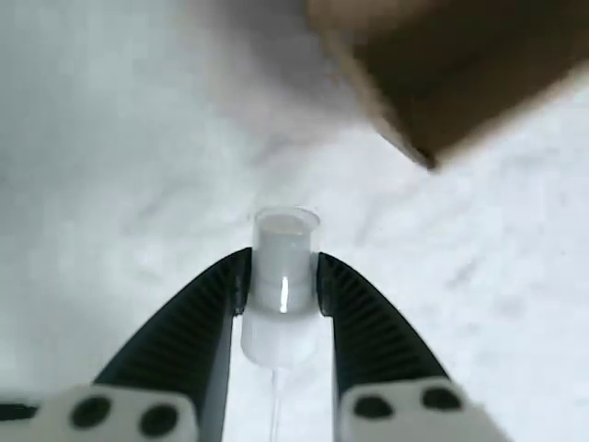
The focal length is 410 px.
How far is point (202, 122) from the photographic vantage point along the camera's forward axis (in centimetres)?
15.5

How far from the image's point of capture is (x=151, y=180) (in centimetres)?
16.2

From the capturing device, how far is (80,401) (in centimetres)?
7.5

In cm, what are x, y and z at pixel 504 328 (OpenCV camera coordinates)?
(9.3, 4.9, 19.2)

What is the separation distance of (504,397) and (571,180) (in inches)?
4.35

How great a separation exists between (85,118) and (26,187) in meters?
0.04

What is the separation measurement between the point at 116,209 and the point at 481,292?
15.9 cm

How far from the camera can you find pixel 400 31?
149 millimetres

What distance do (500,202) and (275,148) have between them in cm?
9.4

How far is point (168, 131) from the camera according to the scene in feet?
0.51

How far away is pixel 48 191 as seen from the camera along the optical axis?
6.37 inches

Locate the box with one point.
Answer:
(460, 63)

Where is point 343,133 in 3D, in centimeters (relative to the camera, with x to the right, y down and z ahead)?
(1.5, -3.4, 15.9)

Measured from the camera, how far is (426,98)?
15.4 centimetres

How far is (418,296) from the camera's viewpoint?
0.603ft

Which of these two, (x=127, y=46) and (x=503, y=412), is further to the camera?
(x=503, y=412)

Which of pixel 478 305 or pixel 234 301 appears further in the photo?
pixel 478 305

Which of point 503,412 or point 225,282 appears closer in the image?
point 225,282
